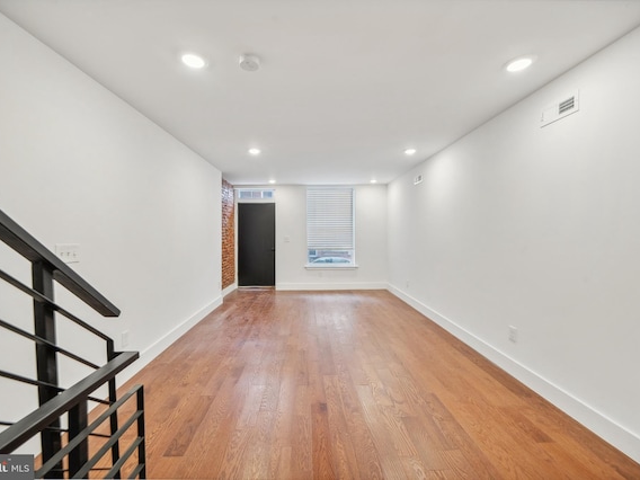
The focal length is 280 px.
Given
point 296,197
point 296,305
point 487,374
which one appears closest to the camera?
point 487,374

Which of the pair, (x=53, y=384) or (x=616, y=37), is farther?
(x=616, y=37)

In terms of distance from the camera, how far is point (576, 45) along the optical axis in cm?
172

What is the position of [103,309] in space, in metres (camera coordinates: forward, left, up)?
(1.04, 0.82, -0.26)

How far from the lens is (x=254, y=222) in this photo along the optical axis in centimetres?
630

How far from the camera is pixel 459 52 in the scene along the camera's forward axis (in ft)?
5.80

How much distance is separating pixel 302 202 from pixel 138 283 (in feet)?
13.4

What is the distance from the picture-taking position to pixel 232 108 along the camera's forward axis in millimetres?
2456

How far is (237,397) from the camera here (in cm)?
210

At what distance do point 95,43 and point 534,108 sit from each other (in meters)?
3.14

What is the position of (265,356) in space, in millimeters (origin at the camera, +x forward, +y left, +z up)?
(2799, 558, -1181)

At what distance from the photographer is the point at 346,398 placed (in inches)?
82.8

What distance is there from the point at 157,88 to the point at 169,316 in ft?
7.51

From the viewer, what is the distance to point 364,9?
1.43 meters

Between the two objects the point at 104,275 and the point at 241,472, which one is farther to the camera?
the point at 104,275

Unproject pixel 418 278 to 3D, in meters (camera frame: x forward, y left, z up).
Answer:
(4.59, -1.61, -0.64)

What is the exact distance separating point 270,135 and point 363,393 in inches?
107

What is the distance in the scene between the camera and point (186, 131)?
3.01 m

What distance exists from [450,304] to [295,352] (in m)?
2.06

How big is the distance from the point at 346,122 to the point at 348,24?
1.28 meters

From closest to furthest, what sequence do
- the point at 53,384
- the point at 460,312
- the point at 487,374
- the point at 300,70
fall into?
the point at 53,384
the point at 300,70
the point at 487,374
the point at 460,312

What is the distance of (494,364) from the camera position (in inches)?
105

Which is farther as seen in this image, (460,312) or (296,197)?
(296,197)
